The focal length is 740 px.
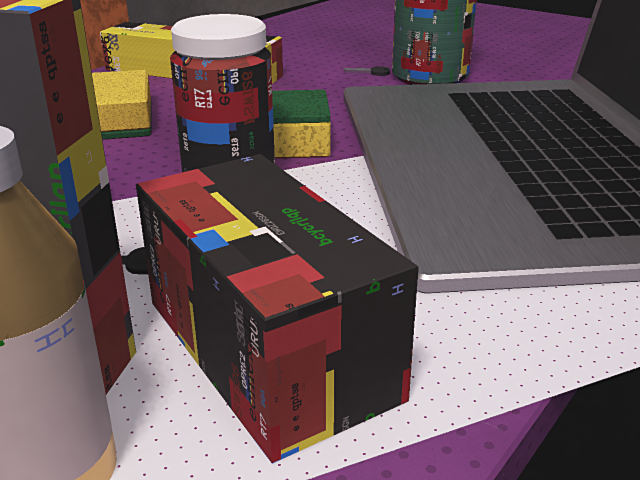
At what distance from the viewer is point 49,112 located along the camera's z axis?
26.7 cm

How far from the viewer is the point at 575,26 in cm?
92.3

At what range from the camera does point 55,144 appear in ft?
0.897

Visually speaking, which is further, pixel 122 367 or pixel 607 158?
pixel 607 158

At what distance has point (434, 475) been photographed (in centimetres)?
29.5

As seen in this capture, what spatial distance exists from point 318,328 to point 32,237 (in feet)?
0.350

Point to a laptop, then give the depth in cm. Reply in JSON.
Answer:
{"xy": [515, 169], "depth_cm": 51.8}

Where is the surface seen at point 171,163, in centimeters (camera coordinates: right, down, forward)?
(-11.3, -5.8, 56.2)

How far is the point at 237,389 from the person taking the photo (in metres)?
0.312

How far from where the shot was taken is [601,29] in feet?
2.138

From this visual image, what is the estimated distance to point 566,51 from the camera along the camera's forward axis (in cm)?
82.5

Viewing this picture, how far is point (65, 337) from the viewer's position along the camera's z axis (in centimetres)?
25.0

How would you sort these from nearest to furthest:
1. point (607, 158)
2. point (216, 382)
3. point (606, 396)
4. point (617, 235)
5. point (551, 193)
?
point (216, 382)
point (617, 235)
point (551, 193)
point (607, 158)
point (606, 396)

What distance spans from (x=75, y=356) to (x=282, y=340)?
73mm

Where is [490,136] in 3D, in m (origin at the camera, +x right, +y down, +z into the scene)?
(0.131, -0.080, 0.572)

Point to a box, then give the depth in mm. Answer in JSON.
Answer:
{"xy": [279, 300], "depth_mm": 274}

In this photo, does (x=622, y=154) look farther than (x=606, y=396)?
No

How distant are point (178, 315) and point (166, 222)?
0.166ft

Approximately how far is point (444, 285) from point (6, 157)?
0.245 m
